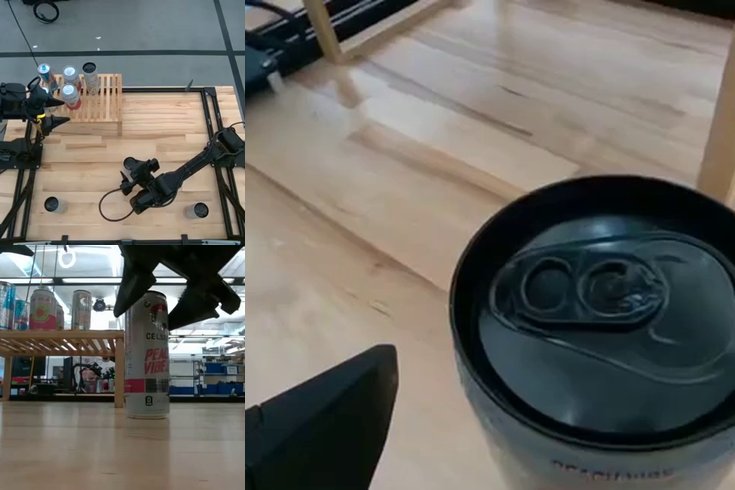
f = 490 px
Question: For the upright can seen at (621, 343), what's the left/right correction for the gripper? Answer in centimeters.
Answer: Right: 0.6 centimeters

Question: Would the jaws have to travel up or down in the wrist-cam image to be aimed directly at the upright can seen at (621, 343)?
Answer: Up

